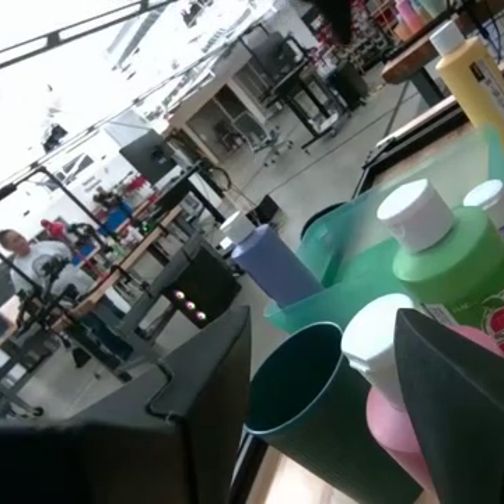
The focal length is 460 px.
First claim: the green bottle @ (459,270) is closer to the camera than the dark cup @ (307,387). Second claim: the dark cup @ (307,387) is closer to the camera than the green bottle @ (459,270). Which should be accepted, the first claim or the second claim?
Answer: The first claim.
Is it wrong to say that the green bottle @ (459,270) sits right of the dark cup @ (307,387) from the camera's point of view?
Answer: No.
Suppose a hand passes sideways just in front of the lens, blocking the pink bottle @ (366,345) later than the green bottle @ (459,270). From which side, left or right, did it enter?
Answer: Right.
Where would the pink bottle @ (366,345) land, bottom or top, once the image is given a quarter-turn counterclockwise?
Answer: Top.
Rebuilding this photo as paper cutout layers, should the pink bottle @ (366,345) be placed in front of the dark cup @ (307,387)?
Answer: Yes.
